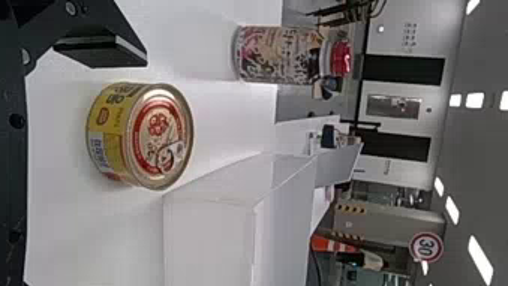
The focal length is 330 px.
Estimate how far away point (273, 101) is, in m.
0.544
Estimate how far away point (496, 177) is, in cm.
472.1
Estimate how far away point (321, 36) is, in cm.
36.1
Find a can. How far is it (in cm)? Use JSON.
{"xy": [140, 129], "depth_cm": 21.5}
